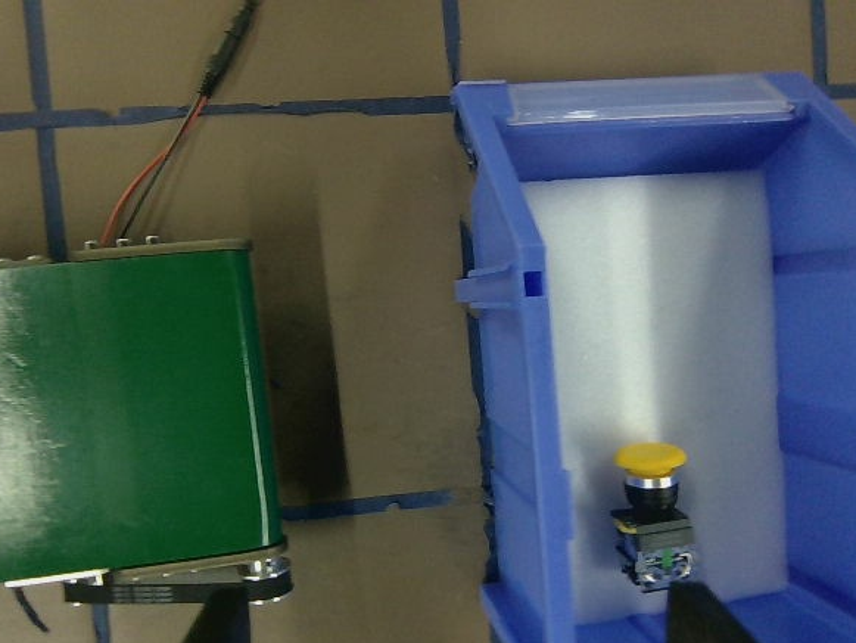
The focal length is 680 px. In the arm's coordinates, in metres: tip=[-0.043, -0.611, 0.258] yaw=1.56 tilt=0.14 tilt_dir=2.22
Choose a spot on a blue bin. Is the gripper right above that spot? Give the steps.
Blue bin: at (769, 124)
Spot straight below the gripper: (378, 449)
Offset right in the image ≈ 0.216 m
Offset up in the image ≈ 0.181 m
Image right, in the arm's axes = (cos(yaw), sin(yaw)) = (cos(1.56), sin(1.56)) = (0.011, 1.000)
Image up, in the arm's axes = (-sin(yaw), cos(yaw)) = (-1.000, 0.011)
Move = offset right * image right + offset up * image up = 0.216 * (0.011, 1.000) + 0.181 * (-1.000, 0.011) = (-0.179, 0.218) m
Target = tip + move = (-0.043, -0.611) + (-0.179, 0.218) = (-0.222, -0.393) m
Length of the move = sqrt((-0.179)^2 + 0.218^2) = 0.282 m
Lined up (within 0.02 m)? 0.282 >= 0.02, so no
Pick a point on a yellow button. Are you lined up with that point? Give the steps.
Yellow button: at (647, 460)
Spot straight below the gripper: (378, 449)
Offset right in the image ≈ 0.149 m
Offset up in the image ≈ -0.005 m
Image right, in the arm's axes = (cos(yaw), sin(yaw)) = (cos(1.56), sin(1.56)) = (0.011, 1.000)
Image up, in the arm's axes = (-sin(yaw), cos(yaw)) = (-1.000, 0.011)
Move = offset right * image right + offset up * image up = 0.149 * (0.011, 1.000) + (-0.005) * (-1.000, 0.011) = (0.007, 0.149) m
Target = tip + move = (-0.043, -0.611) + (0.007, 0.149) = (-0.036, -0.462) m
Length of the move = sqrt(0.007^2 + 0.149^2) = 0.149 m
Lined up (within 0.02 m)? 0.149 >= 0.02, so no
